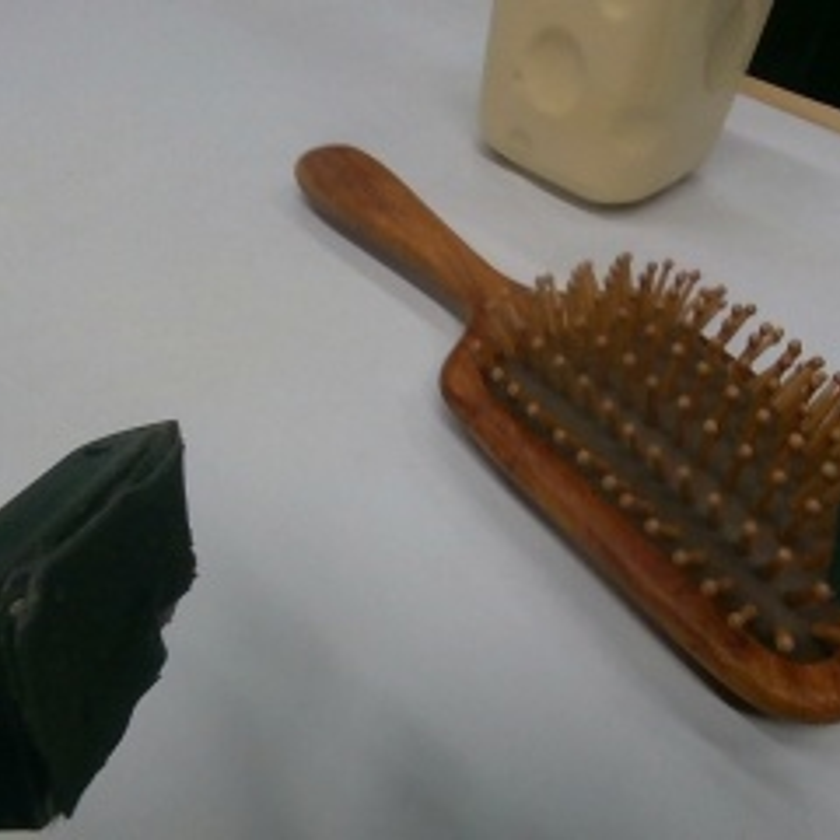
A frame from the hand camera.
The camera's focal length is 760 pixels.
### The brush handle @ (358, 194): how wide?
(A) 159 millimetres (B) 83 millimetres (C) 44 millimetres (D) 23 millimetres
D

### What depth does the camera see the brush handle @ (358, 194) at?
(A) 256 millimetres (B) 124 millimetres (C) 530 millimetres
A

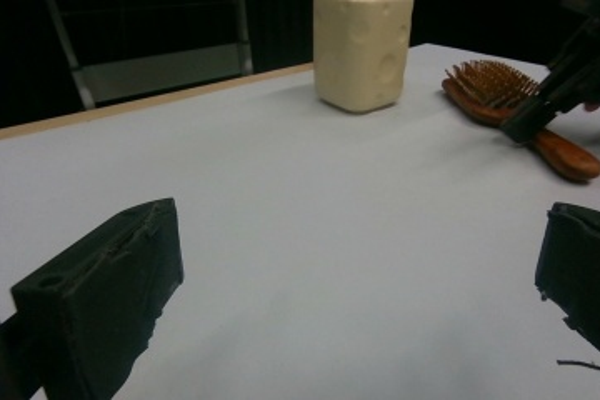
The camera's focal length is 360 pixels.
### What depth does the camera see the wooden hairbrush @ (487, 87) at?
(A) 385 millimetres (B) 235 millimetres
A

